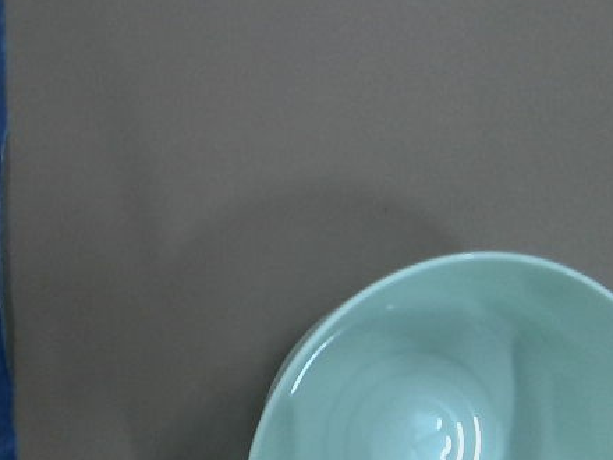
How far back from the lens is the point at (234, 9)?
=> 193 millimeters.
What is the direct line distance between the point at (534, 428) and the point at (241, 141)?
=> 123 millimeters.
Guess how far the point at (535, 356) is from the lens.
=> 195 millimeters.
